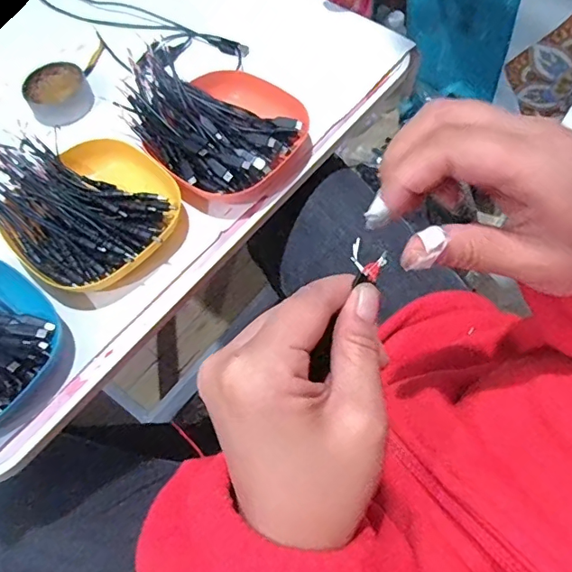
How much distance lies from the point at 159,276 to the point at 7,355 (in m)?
0.13

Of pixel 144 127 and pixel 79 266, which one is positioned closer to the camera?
pixel 79 266

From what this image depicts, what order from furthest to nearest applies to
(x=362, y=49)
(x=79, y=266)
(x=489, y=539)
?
(x=362, y=49), (x=79, y=266), (x=489, y=539)

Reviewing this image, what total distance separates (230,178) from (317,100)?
25.2 cm

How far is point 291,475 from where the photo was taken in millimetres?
181

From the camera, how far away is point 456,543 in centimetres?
22.4

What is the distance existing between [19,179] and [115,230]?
3.94 inches

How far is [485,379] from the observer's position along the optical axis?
324 millimetres

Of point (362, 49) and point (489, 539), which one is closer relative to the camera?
point (489, 539)

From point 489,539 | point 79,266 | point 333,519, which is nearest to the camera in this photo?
point 333,519

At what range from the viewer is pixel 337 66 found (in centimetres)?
59.9

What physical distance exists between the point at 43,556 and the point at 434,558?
357mm

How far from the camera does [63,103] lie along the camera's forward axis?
514 millimetres

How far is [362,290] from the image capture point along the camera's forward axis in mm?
216

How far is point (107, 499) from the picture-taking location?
471 millimetres

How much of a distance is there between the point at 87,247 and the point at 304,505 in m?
0.31

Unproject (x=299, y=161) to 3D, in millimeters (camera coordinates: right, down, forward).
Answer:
(12, -117, 475)

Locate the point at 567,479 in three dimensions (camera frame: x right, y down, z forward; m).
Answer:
(0.124, 0.085, 0.222)

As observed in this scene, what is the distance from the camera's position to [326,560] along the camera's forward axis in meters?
0.18

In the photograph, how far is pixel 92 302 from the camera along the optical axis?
0.42m

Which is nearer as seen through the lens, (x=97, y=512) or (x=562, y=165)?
(x=562, y=165)

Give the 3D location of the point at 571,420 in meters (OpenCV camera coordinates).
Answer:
(0.141, 0.067, 0.249)

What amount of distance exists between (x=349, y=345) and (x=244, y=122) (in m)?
0.33
